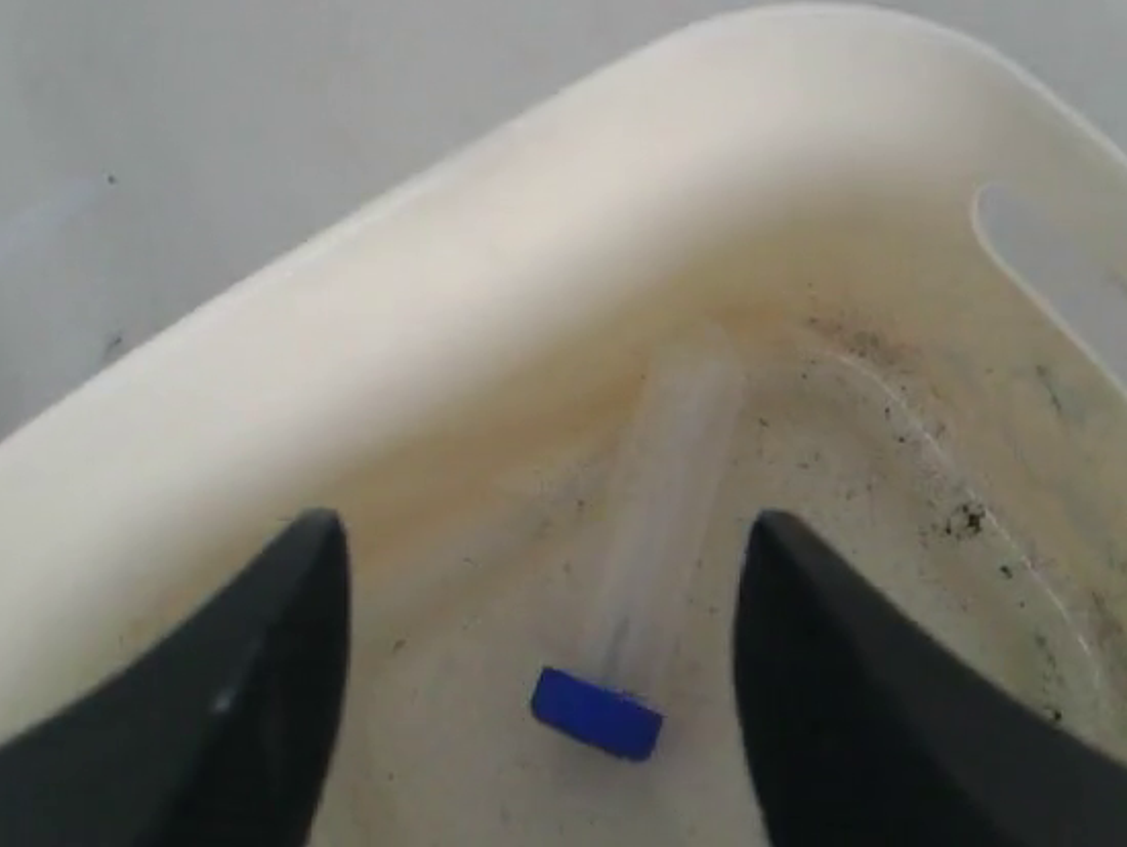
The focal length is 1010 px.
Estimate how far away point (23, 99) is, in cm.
45.5
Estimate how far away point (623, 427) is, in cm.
31.4
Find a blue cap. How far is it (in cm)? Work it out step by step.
Pixel: (599, 714)
Opposite edges: (533, 690), (657, 739)
Size in the image = sqrt((657 - 533)^2 + (739 - 690)^2) = 133 px
True size: about 3.7 cm
Distance = focal length * true size / size in the image = 1010 * 3.7 / 133 = 28.1 cm
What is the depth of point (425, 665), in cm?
29.9
